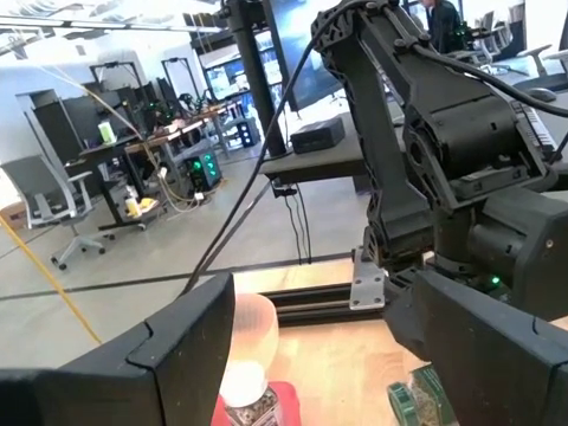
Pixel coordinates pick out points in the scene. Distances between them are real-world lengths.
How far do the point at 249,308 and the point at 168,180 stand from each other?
4.248 meters

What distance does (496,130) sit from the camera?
0.273 metres

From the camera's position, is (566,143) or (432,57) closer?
(432,57)

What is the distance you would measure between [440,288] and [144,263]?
3.428 metres

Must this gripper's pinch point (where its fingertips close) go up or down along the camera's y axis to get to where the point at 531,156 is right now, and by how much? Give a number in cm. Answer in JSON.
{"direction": "up", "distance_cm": 6.0}

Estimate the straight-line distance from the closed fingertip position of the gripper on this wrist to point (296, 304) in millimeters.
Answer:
517

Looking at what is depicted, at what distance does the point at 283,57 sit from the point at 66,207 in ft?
11.632

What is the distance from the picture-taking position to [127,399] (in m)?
0.051

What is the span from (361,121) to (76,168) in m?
3.880

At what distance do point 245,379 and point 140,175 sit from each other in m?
4.300

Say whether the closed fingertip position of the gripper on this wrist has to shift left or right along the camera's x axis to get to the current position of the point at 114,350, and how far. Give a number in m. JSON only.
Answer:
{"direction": "left", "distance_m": 0.038}

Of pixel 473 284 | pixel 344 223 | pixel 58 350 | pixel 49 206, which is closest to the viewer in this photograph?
pixel 473 284

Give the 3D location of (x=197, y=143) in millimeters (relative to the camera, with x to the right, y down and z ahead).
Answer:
(-1156, -919, 5106)

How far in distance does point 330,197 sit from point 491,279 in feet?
10.393

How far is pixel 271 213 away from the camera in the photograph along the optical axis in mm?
3534

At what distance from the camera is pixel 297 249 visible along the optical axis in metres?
2.727

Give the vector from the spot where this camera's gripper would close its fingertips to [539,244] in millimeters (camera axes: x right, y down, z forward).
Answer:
(139, -2, 113)

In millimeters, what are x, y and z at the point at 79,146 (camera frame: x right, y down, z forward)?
(-1997, -654, 3737)

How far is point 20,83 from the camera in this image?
508.4 cm

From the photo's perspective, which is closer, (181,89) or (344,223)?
(344,223)

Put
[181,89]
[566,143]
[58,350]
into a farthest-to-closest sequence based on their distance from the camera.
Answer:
[181,89] > [58,350] > [566,143]

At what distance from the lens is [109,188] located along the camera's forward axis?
163.58 inches

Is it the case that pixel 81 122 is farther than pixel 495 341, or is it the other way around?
pixel 81 122

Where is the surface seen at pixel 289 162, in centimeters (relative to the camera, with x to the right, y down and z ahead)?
(1.3, -12.6, 96.3)

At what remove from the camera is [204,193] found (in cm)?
459.9

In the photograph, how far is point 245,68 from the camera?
0.950 m

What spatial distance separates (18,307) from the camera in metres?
3.101
